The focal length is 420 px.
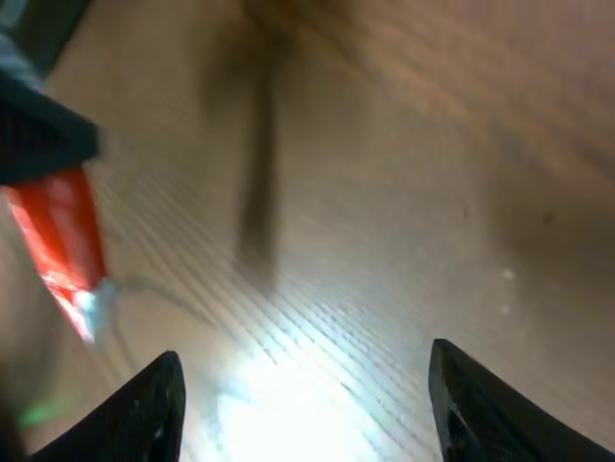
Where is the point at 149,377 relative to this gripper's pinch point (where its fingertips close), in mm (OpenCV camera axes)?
(-28, -6, -16)

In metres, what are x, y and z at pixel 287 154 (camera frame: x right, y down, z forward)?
(-0.013, -0.049, 0.266)

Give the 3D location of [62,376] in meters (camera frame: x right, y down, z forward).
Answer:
(-0.192, 0.114, 0.317)

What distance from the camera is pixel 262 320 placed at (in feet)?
0.854

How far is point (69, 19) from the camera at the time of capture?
0.345 metres

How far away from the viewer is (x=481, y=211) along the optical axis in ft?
0.728

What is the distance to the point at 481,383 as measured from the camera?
74 millimetres

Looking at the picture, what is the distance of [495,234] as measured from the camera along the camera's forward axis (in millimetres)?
218

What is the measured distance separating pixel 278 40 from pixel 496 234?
0.184 m

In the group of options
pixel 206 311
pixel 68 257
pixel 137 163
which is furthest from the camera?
pixel 137 163

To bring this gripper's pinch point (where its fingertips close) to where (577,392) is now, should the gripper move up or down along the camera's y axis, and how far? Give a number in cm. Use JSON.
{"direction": "down", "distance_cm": 4.2}

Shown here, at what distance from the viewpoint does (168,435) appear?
3.22 inches

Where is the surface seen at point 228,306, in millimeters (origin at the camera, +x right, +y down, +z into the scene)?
(-52, 49, 270)

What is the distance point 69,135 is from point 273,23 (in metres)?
0.169

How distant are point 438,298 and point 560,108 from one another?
0.377 feet

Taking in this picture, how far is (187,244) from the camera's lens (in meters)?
0.286

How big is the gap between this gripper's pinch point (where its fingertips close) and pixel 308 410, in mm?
165

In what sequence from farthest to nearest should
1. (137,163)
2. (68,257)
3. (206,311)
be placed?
(137,163) → (206,311) → (68,257)

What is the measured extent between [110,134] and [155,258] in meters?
0.110

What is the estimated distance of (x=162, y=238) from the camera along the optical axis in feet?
0.968

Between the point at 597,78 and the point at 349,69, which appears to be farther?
the point at 349,69

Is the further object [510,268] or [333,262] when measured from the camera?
[333,262]

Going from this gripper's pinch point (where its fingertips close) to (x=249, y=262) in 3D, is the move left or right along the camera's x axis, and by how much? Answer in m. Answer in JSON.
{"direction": "left", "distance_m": 0.035}

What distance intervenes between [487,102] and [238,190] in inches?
6.19

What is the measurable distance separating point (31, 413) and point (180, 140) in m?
0.250

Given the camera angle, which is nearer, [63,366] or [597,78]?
[597,78]

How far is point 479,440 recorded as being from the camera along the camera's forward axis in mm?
68
